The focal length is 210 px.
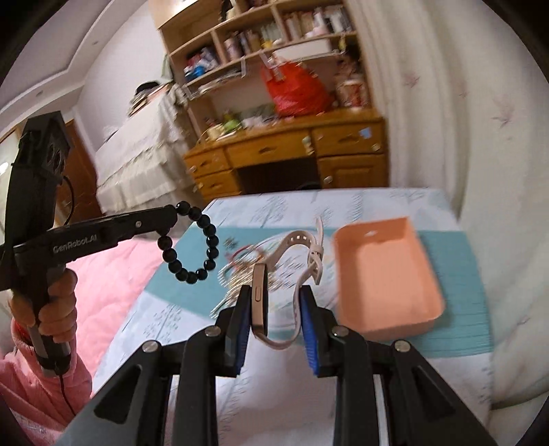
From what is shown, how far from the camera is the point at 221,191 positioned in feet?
4.284

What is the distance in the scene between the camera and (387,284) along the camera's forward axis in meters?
0.268

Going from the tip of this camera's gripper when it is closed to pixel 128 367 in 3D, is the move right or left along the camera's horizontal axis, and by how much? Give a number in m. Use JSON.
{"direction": "left", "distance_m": 0.053}

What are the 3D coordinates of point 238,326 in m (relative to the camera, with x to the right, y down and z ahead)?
(-0.015, 0.038, 0.082)

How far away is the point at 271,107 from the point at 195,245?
127.6cm

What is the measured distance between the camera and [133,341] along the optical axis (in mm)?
309

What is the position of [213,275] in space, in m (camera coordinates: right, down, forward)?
(-0.119, 0.076, 0.390)

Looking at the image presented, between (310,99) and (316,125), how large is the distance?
21.5cm

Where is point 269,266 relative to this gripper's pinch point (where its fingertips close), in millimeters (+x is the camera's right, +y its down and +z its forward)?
(-5, -14, 26)

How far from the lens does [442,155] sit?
0.383 meters

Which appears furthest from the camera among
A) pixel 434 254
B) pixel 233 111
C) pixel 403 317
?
pixel 233 111

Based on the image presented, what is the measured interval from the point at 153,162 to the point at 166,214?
4.515ft

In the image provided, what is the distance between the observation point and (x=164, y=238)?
16.4 cm

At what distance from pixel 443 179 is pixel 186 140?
1491 millimetres

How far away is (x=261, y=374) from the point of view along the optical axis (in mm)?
227

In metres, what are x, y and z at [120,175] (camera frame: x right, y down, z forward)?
(-1.386, -0.539, 1.443)

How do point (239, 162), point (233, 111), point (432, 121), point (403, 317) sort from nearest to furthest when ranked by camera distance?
1. point (403, 317)
2. point (432, 121)
3. point (239, 162)
4. point (233, 111)

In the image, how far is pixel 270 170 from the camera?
1462 mm

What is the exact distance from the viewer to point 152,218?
0.150 m

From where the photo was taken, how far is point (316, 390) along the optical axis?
19.3cm

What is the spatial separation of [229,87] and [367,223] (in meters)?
1.550

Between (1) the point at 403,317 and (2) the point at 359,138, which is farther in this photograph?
(2) the point at 359,138

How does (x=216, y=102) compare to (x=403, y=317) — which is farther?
(x=216, y=102)

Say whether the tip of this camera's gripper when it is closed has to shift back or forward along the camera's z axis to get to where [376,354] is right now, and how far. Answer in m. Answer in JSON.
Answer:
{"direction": "back", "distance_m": 0.063}

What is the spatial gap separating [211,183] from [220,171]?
120 mm

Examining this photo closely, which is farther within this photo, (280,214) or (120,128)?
(120,128)

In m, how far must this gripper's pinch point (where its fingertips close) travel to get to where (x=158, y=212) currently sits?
0.117
